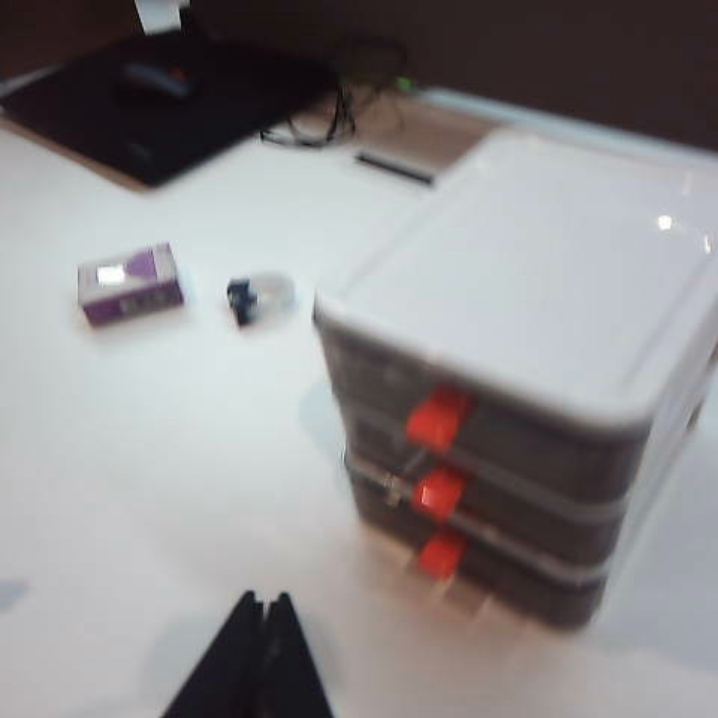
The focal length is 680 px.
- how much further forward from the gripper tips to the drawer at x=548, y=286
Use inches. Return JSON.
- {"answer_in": 6.6}
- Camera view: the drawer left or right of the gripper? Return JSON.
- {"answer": "right"}
